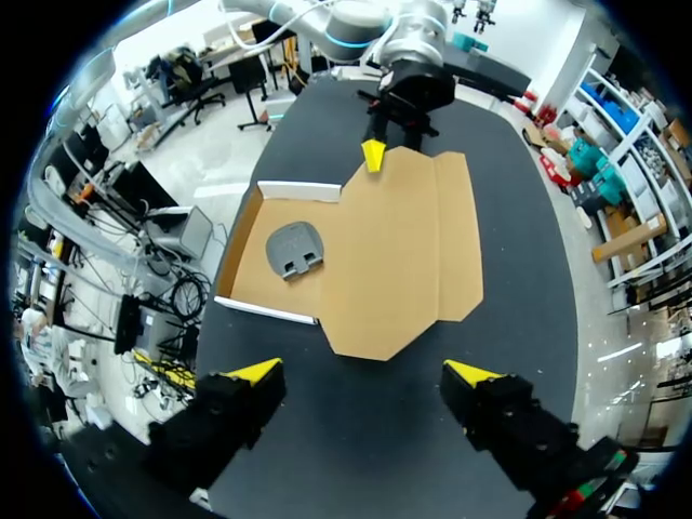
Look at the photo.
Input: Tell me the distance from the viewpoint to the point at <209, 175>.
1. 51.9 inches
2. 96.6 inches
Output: 1. 51.9 inches
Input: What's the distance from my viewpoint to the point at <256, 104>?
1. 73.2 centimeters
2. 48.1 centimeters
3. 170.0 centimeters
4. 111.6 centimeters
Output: 3. 170.0 centimeters
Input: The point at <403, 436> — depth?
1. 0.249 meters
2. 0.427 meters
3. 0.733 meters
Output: 1. 0.249 meters
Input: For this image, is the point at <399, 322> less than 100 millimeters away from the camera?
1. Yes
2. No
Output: 2. No
